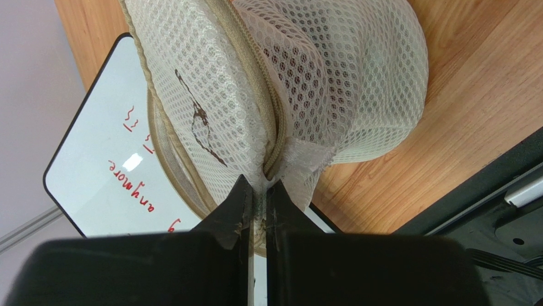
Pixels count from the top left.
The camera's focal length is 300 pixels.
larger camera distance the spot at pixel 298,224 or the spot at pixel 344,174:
The spot at pixel 344,174
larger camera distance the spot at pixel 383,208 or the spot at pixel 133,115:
The spot at pixel 133,115
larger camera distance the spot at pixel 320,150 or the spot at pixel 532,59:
The spot at pixel 532,59
